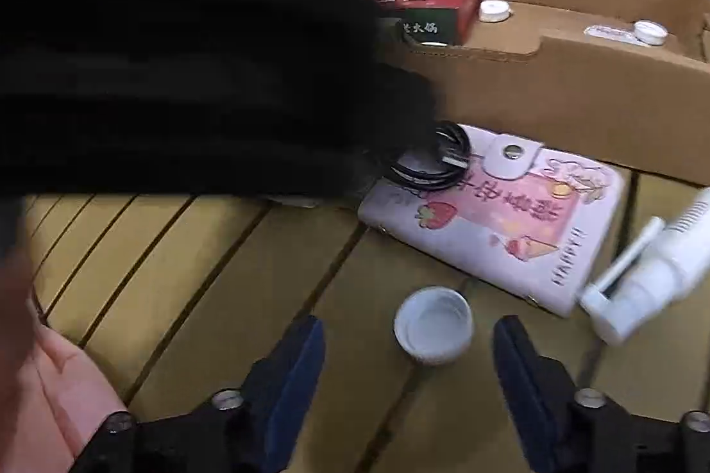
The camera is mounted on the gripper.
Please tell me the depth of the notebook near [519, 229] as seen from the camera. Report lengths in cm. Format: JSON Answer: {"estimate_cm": 15}
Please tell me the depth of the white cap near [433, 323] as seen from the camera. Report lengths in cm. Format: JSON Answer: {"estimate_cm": 14}
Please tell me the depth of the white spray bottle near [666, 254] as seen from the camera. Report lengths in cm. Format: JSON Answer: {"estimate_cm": 13}
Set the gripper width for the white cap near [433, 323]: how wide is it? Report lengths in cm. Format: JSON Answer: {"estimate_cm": 3}
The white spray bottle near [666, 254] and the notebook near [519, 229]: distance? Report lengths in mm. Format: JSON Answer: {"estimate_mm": 62}
